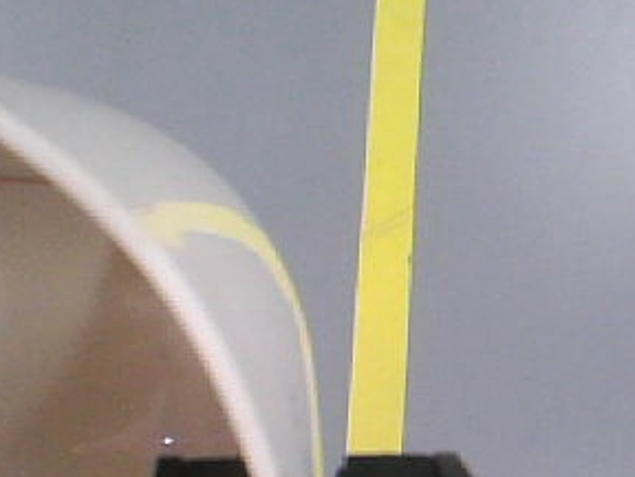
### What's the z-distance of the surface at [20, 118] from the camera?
It's 0.096 m away.

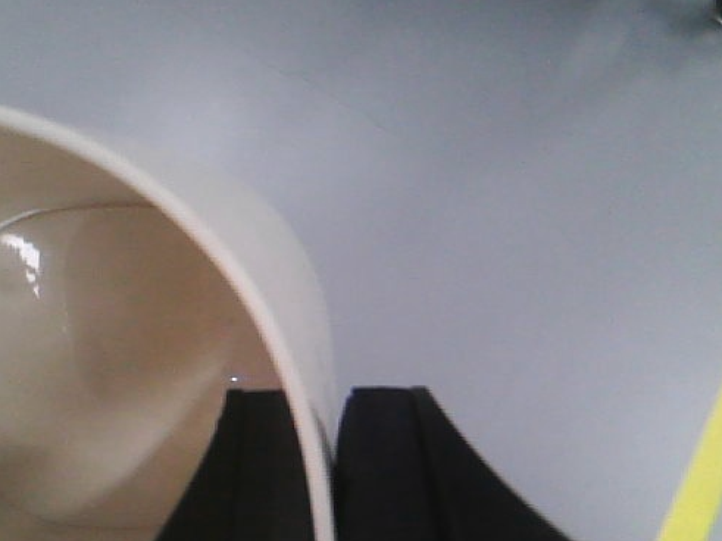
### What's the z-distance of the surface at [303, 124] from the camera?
It's 1.239 m away.

